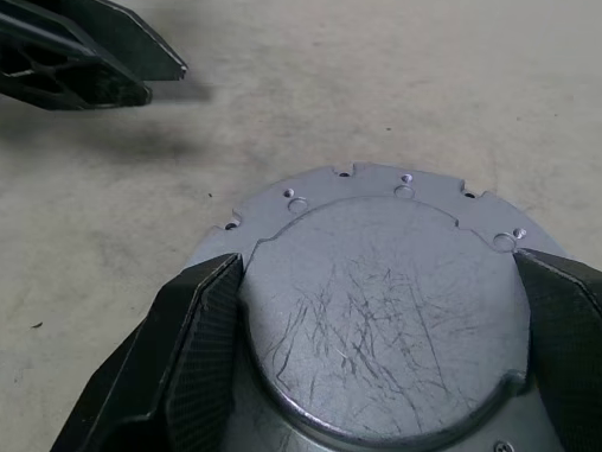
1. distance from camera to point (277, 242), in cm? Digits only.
10.6
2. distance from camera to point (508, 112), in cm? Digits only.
16.8
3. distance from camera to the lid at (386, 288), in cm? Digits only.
9.5
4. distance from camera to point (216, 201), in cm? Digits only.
14.5
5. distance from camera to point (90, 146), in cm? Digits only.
16.1
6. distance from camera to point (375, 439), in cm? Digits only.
7.8
